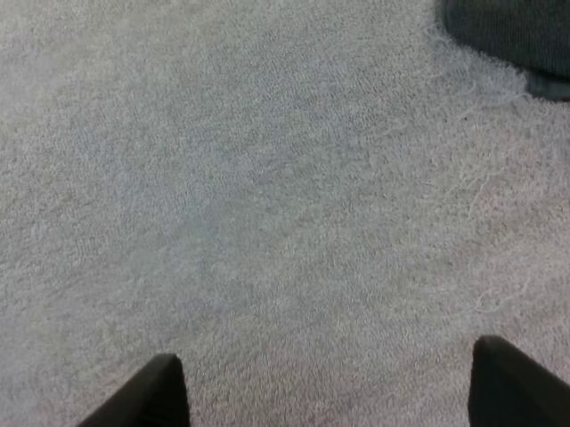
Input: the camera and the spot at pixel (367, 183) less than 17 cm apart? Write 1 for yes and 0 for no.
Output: 0
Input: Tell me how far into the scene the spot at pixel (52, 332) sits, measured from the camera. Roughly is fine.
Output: 27 cm
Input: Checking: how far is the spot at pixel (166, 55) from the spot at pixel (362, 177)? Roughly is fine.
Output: 12 cm
